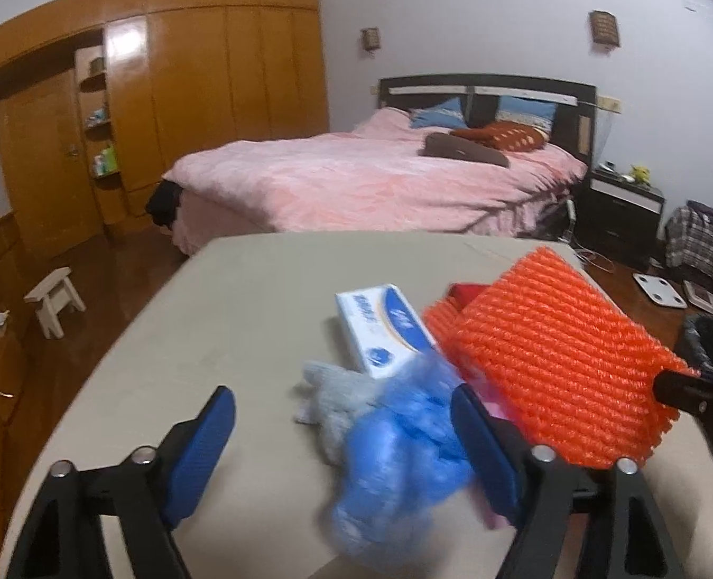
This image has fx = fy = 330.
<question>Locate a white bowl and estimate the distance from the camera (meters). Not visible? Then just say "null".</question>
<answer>null</answer>
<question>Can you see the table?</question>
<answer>yes</answer>
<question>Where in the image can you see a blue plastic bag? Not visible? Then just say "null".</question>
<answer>column 396, row 464</answer>
